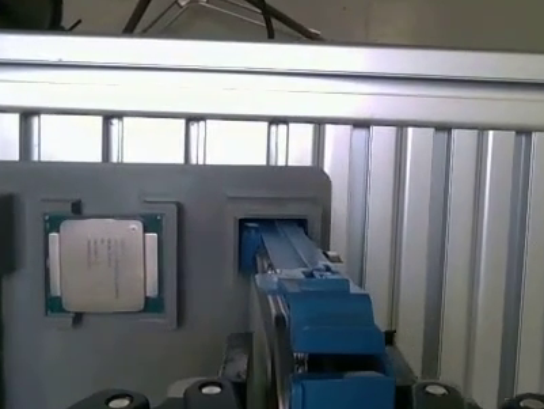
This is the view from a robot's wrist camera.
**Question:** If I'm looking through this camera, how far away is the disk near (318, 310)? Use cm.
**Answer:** 12.7 centimetres

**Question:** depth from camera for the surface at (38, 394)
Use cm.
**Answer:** 24.9 centimetres

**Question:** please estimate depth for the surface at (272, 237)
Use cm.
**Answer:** 21.4 centimetres

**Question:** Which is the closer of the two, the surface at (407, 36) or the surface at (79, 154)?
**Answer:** the surface at (79, 154)

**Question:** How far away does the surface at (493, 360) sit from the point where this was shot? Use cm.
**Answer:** 27.2 centimetres

